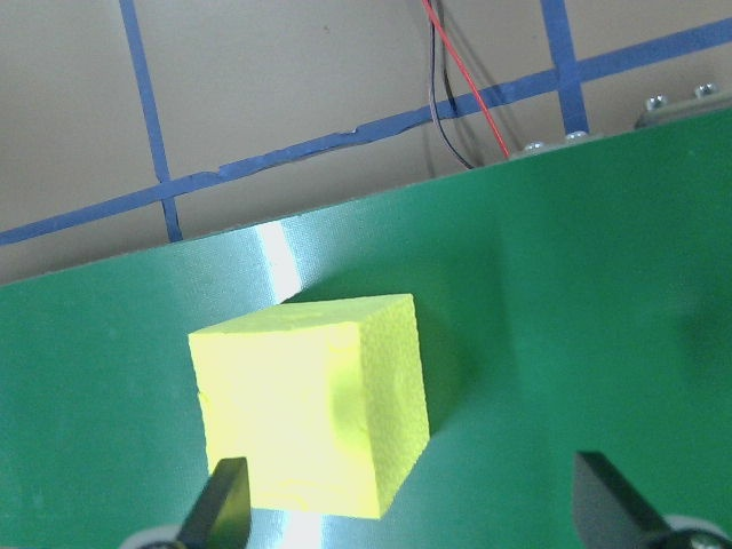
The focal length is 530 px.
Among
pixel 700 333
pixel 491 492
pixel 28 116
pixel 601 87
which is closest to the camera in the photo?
pixel 700 333

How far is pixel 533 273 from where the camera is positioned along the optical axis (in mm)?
190

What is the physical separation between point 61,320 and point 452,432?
0.678ft

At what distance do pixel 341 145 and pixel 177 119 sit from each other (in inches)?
4.31

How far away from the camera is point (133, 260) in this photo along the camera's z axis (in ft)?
0.828

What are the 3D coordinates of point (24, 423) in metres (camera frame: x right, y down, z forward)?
(-0.190, 0.082, 0.288)

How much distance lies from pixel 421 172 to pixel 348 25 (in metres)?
0.086

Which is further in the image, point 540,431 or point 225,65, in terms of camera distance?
point 225,65

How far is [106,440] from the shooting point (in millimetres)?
268

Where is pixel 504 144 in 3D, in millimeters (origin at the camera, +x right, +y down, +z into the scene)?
(65, -62, 256)

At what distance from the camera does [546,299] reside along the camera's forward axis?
18.9 centimetres

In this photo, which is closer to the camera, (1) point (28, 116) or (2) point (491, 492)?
(2) point (491, 492)

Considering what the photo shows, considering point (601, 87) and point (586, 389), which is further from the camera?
point (601, 87)

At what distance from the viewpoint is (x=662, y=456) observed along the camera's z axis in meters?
0.180

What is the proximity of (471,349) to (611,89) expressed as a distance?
13.7 centimetres

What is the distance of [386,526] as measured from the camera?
217 mm

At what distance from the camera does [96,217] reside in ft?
1.149

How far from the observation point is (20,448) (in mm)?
291

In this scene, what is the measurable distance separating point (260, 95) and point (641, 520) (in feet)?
0.885

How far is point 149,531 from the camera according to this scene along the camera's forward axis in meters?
0.263

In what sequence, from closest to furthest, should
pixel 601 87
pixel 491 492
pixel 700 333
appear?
1. pixel 700 333
2. pixel 491 492
3. pixel 601 87

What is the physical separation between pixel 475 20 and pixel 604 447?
0.198m

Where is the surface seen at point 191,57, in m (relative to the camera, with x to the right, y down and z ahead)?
(-0.106, -0.128, 0.312)
